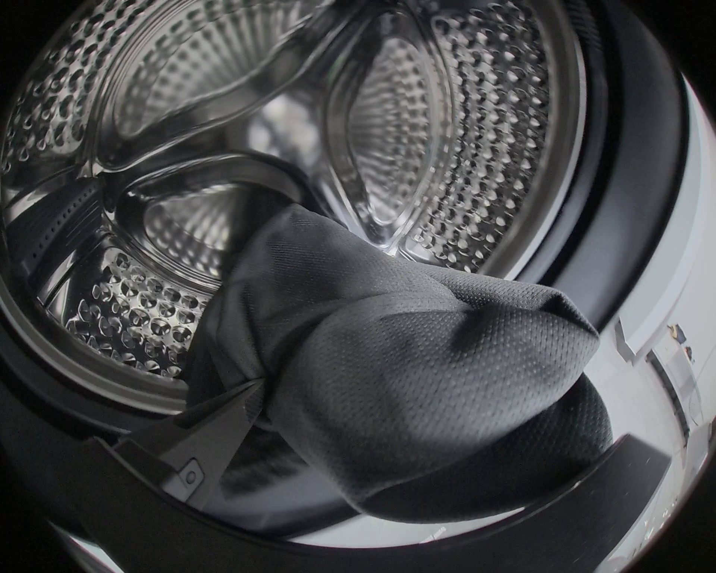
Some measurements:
Find the drum. Give the pixel, then the depth in m.
=> (x=417, y=150), 0.298 m
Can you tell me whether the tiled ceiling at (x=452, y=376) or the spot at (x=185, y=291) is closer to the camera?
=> no tiled ceiling in this image
